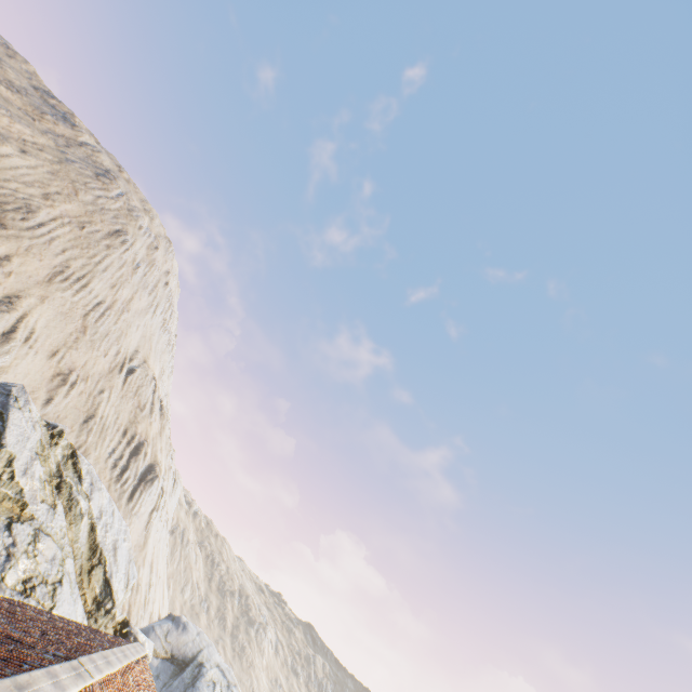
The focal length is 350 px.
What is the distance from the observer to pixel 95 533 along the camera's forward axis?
53.7 ft

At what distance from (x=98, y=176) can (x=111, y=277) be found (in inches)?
777

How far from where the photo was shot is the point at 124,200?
201 ft

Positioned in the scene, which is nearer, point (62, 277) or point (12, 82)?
point (62, 277)

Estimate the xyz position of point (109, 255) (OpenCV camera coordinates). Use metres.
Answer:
(-34.01, -13.00, 49.81)

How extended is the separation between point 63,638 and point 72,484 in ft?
36.1

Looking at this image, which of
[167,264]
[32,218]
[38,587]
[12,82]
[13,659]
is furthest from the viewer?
[167,264]

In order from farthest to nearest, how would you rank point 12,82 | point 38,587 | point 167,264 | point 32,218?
point 167,264, point 12,82, point 32,218, point 38,587

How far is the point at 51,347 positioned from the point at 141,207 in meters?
45.5

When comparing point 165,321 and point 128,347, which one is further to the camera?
point 165,321

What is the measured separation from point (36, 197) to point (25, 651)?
5017 cm

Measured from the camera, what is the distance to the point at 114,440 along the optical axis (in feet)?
131

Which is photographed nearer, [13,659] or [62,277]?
[13,659]

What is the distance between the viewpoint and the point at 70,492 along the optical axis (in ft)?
51.8

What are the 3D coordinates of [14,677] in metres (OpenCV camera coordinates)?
(-3.53, 3.53, 3.69)

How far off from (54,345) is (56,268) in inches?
368

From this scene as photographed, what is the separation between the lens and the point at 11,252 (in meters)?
33.0

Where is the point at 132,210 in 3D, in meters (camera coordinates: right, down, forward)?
(-38.25, -24.30, 61.97)

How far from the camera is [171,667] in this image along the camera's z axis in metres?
19.1

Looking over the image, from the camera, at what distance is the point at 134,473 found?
40.5m

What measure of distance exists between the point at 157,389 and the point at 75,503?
4456 centimetres

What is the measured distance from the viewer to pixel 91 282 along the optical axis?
1742 inches

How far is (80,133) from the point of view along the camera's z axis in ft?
195
